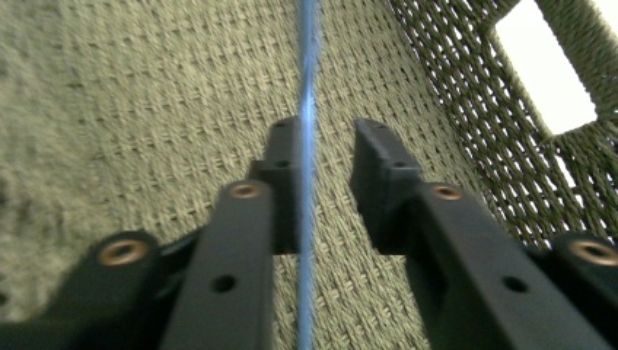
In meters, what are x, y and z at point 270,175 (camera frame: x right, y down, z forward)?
(-0.010, 0.000, 0.085)

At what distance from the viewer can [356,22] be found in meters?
0.260

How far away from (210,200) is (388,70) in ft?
0.563

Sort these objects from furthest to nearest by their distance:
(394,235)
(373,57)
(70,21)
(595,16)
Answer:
(373,57) → (70,21) → (595,16) → (394,235)

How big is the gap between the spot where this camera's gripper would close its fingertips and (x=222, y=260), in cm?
5.8

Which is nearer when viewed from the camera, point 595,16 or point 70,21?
point 595,16

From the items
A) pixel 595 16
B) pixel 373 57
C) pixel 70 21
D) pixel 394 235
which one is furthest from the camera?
pixel 373 57

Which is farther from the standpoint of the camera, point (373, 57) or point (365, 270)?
point (373, 57)

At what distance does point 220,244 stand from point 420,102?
0.233 m

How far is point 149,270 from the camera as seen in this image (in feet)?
0.185

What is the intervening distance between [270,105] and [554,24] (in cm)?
16.9

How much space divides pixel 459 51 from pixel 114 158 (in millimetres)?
241

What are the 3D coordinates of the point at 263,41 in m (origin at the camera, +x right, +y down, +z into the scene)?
(-0.033, -0.097, 0.228)

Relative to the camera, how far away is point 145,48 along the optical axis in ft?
0.657

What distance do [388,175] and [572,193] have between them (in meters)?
0.177

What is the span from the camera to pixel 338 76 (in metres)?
0.239

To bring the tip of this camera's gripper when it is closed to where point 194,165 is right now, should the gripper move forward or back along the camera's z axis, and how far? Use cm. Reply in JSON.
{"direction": "forward", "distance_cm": 8.1}

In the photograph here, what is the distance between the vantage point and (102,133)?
0.180m

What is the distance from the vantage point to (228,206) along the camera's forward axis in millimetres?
73

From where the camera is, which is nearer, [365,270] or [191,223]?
[191,223]

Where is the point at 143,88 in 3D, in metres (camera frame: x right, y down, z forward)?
(-0.102, -0.053, 0.193)

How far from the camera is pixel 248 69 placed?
21.8 centimetres

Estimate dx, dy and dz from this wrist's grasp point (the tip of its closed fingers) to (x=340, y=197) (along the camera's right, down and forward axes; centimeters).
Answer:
(1.6, 1.9, 10.2)

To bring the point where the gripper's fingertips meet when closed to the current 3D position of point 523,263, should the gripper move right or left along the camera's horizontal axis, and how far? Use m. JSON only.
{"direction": "right", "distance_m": 0.034}

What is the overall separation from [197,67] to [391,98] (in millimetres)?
144

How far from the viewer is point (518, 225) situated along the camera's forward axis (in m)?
0.232

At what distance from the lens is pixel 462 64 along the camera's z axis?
0.232 meters
